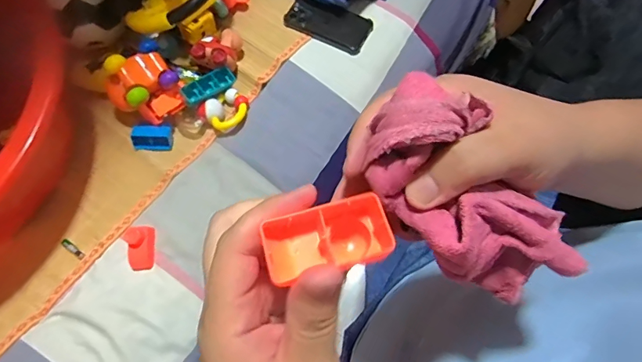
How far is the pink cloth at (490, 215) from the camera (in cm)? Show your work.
Endpoints: (391, 96), (523, 287)
Real size ≈ 12.3 cm
Apparent size = √((523 - 391)² + (287 - 96)²) = 232 px
Focal length ≈ 430 px
Distance = focal length × real size / apparent size = 430 × 12.3 / 232 = 22.8 cm
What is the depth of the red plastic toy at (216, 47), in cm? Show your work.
Endpoints: (189, 51), (243, 51)
Real size ≈ 8.9 cm
Apparent size = 243 - 189 = 54 px
Distance = focal length × real size / apparent size = 430 × 8.9 / 54 = 70.9 cm
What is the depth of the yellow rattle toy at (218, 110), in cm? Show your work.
Endpoints: (205, 121), (244, 95)
Real size ≈ 7.4 cm
Apparent size = √((244 - 205)² + (121 - 95)²) = 47 px
Distance = focal length × real size / apparent size = 430 × 7.4 / 47 = 67.7 cm
